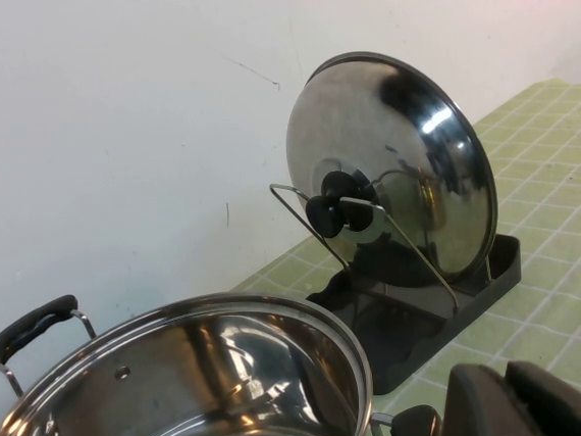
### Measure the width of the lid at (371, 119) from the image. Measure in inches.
My estimate is 3.8 in.

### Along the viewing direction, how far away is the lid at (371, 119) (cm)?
Around 46.5 cm.

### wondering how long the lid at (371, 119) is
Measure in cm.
I'd put the lid at (371, 119) at 19.6 cm.

